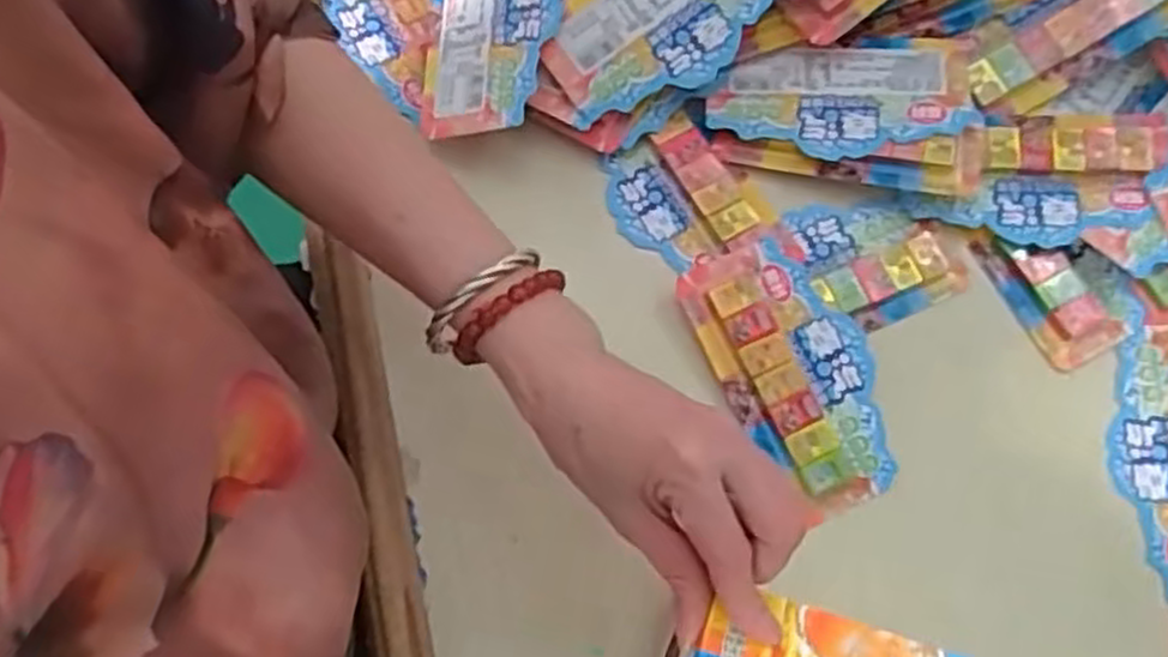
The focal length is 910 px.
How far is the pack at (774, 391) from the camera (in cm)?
48.1
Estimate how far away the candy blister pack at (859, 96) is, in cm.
52.3
